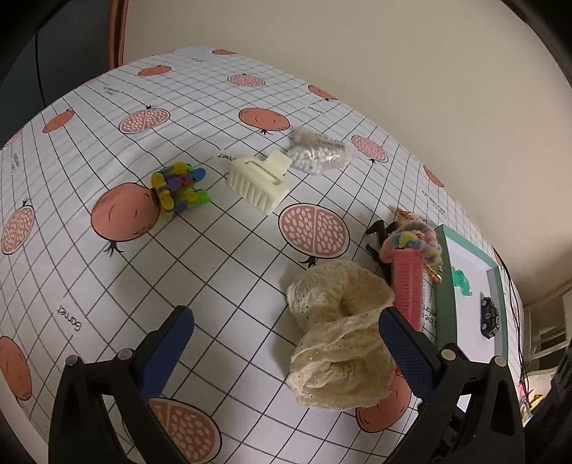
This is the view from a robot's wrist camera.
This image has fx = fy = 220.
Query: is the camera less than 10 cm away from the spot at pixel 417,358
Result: yes
